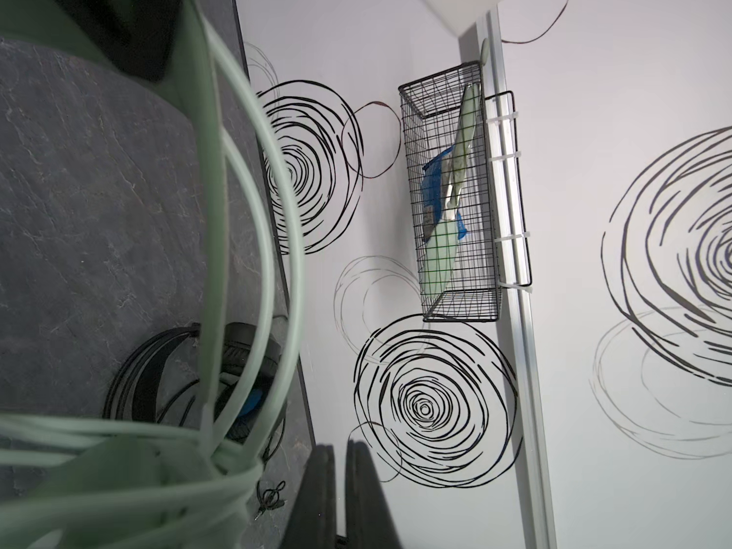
ok so pixel 312,282 and pixel 29,157, which one is further away from the camera in this shot
Answer:
pixel 312,282
What's the z-distance of pixel 530,180 from the camera?
Answer:
51.7 centimeters
what is distance of pixel 605,528 to the camera
Answer:
55.5 centimeters
need distance pixel 530,180 to pixel 336,186
Answer:
32.6 centimeters
In three-dimensional space, how far apart are pixel 29,157 and pixel 605,528?
Answer:
88.8 centimeters
